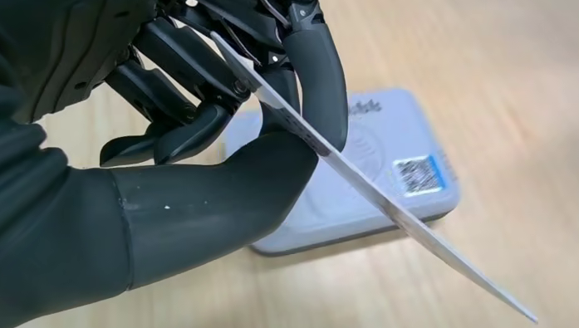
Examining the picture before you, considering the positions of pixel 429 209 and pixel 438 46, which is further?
pixel 438 46

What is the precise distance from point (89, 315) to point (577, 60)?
0.371 metres

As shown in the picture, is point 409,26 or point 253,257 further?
point 409,26

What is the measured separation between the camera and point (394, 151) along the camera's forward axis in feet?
0.626

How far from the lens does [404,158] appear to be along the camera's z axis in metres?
0.189

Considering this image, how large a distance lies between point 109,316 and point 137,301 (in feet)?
0.046

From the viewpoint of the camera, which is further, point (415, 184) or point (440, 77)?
point (440, 77)

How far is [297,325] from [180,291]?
0.198 feet

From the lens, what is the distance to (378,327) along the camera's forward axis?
174mm

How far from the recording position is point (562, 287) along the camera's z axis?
187 millimetres

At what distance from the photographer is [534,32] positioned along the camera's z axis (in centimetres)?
28.6

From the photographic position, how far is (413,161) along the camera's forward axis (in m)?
0.188

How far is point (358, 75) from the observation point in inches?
9.90

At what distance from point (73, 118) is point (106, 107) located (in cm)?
2.1

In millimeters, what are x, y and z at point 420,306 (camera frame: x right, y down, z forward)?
(66, 72, 179)

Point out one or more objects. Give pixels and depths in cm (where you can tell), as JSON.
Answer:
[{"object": "card reader", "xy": [406, 173], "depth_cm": 18.5}, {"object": "thin pale ID card", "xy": [372, 198]}]

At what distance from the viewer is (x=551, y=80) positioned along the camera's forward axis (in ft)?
0.855

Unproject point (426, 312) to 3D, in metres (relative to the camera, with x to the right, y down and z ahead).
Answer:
(0.069, 0.075, 0.178)
